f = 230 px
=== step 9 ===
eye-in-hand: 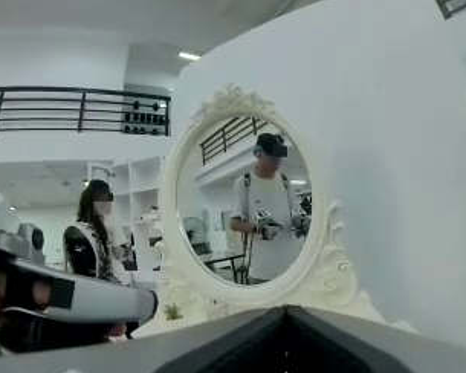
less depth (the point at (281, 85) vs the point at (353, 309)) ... the point at (353, 309)
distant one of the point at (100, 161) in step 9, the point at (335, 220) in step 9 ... the point at (100, 161) in step 9
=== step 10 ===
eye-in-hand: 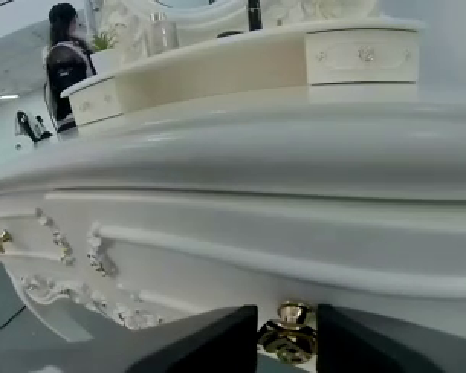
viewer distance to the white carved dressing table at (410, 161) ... 5.3 cm
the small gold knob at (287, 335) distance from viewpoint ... 9.1 cm
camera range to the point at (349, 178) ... 7.8 cm
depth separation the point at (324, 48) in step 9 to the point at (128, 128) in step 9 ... 326.7 cm
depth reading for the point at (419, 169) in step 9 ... 62.0 cm
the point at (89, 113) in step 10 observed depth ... 49.9 cm
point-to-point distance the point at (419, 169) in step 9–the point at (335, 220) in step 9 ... 37.0 cm
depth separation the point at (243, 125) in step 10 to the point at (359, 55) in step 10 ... 18.1 cm
